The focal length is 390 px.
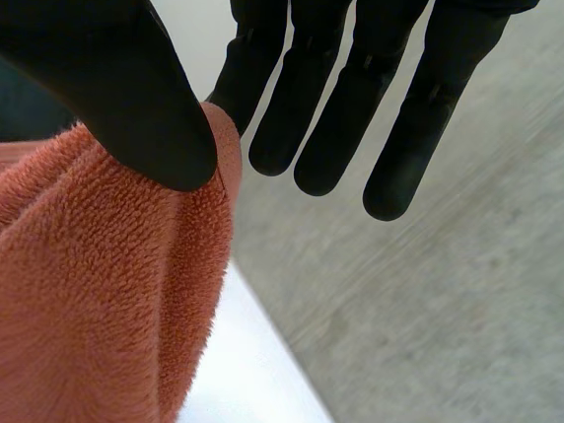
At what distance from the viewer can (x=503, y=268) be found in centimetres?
55.9

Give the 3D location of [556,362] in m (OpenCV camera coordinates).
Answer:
(0.350, 0.193, 0.508)

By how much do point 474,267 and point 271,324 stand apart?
0.37 m

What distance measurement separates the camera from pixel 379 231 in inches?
26.18

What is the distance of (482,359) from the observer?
21.66 inches

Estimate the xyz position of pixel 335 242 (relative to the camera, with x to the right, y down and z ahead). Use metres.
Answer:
(0.096, 0.055, 0.705)

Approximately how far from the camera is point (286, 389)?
0.62 meters

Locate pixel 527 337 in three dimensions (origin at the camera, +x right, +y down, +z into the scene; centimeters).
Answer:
(32.7, 16.8, 52.9)

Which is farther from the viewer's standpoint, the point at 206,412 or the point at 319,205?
the point at 319,205

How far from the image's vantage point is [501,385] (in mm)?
533

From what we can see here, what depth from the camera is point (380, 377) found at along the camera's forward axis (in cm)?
62.0

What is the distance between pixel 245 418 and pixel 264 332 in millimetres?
169

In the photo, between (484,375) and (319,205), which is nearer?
(484,375)

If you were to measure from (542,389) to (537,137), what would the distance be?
1.127ft

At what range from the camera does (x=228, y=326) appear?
2.080 feet

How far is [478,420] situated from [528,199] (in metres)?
0.31

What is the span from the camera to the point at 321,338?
685mm

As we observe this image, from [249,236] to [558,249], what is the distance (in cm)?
52.0

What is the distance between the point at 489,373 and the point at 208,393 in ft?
1.26

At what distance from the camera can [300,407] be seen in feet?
2.00
